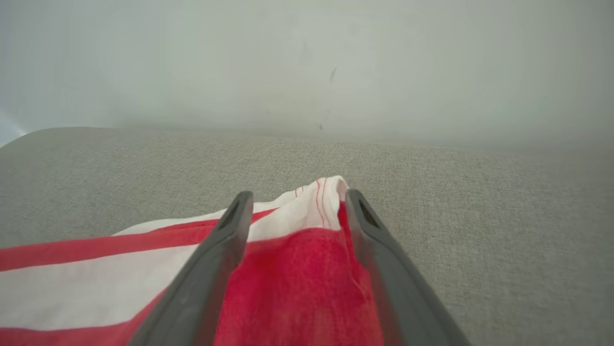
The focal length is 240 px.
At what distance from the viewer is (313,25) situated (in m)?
0.27

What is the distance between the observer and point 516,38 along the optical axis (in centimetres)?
21.9

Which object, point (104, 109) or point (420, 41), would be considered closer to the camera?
point (420, 41)

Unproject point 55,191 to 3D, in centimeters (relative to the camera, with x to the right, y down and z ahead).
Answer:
(-27.7, 0.1, 24.8)

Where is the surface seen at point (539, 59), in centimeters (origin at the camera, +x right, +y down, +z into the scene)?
(23.4, -13.2, 22.4)

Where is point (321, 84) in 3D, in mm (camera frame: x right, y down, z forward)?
(20, -143, 319)

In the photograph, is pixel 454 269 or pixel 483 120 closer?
pixel 454 269

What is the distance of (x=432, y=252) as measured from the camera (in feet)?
0.41

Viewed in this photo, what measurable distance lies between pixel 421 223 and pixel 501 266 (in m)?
0.04

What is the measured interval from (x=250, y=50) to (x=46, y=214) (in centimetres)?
29.2

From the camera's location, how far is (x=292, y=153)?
0.21 metres

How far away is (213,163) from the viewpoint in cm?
22.2

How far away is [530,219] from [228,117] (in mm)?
418

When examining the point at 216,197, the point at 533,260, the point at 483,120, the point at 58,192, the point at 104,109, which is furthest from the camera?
the point at 104,109

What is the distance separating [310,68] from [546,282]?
1.001 feet

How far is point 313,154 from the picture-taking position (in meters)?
0.20

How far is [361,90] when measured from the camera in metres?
0.31

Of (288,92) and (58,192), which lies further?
(288,92)

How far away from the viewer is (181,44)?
0.34 meters

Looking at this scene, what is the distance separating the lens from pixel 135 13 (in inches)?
12.52

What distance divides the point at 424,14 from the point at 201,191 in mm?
273

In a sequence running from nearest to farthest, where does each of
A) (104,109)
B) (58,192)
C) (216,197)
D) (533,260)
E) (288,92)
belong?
1. (533,260)
2. (216,197)
3. (58,192)
4. (288,92)
5. (104,109)

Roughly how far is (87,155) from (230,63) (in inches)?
8.86
